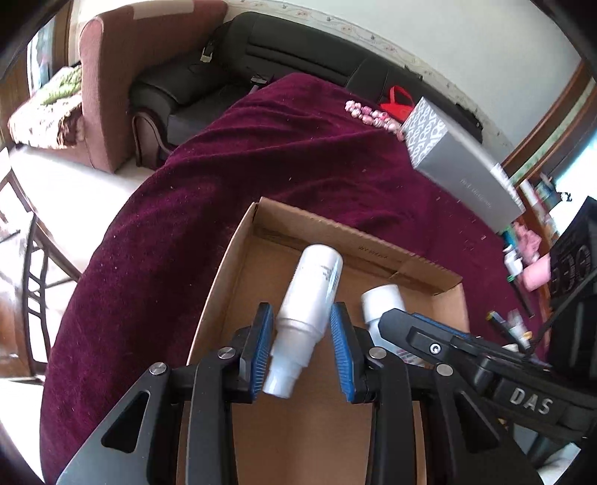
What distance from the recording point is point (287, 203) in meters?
0.191

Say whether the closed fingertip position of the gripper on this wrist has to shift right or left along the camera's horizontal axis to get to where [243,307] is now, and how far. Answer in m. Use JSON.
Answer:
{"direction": "left", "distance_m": 0.035}

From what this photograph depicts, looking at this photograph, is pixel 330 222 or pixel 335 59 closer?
pixel 330 222

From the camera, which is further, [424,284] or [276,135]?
[276,135]

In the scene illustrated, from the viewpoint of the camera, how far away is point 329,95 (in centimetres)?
37.6

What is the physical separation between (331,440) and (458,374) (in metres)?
0.100

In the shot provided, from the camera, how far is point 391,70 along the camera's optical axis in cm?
90.8

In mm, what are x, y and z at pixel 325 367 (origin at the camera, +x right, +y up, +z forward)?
(17, -74, 134)

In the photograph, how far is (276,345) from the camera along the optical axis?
110mm

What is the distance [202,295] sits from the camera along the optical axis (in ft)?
0.434

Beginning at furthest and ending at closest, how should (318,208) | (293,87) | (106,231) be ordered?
(293,87) > (318,208) > (106,231)

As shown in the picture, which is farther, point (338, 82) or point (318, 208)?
point (338, 82)

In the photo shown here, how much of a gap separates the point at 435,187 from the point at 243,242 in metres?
0.348

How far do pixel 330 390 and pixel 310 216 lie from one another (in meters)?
0.114

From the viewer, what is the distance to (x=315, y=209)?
204mm

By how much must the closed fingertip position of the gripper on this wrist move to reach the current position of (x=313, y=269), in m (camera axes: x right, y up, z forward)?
(0.009, 0.025, 0.004)

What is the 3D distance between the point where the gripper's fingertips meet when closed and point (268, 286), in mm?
30

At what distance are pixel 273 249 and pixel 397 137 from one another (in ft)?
1.226

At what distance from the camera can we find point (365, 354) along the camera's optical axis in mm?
77

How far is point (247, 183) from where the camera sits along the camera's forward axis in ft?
0.599

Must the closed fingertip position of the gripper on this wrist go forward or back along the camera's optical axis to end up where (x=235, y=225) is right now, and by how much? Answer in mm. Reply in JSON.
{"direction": "forward", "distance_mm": 34}

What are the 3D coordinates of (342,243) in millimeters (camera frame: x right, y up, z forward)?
(31, 6, 161)

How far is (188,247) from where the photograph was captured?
0.451 ft

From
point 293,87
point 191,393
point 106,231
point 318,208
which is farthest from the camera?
point 293,87

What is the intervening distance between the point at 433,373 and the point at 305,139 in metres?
0.246

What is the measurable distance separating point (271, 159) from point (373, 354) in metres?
0.181

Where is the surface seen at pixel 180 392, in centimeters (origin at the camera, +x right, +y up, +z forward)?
(-4.1, -4.8, 6.0)
